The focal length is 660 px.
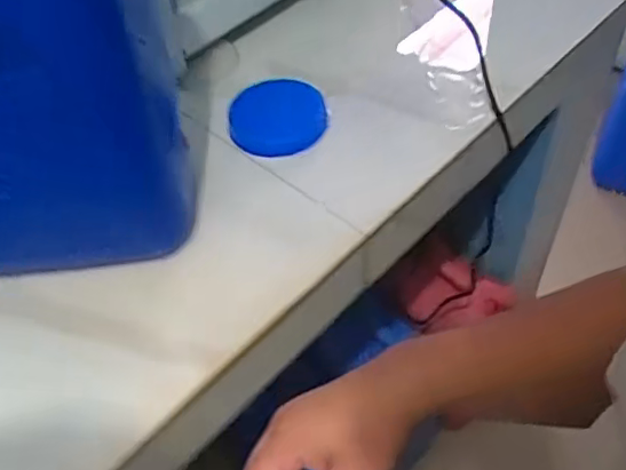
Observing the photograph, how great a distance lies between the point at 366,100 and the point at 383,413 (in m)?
0.469

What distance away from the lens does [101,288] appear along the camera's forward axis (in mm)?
654

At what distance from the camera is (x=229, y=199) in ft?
2.408

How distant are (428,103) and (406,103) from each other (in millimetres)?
31

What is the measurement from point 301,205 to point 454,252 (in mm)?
585

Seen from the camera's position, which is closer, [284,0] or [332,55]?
[284,0]

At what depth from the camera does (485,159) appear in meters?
0.830

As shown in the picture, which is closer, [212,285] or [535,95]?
[212,285]

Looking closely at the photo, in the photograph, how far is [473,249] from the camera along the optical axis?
49.75 inches

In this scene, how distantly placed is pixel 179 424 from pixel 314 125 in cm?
37.4

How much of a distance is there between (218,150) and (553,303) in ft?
1.411

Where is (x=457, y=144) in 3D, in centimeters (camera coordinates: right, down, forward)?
(18.6, -11.8, 85.7)

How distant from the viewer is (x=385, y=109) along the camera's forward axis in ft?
2.726

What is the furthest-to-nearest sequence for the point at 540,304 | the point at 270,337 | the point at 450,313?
1. the point at 450,313
2. the point at 270,337
3. the point at 540,304

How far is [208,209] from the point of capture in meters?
0.722

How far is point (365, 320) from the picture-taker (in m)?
1.224

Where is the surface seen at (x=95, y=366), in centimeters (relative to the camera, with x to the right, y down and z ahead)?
(-20.4, 12.3, 62.5)

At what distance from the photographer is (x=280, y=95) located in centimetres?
82.0

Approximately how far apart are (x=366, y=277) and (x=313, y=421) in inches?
12.52

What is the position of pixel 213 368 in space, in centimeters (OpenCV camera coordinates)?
(-9.1, 12.1, 61.1)

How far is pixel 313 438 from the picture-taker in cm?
43.6

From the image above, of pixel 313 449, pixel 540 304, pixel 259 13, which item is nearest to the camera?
pixel 313 449

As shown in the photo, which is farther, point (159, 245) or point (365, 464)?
point (159, 245)
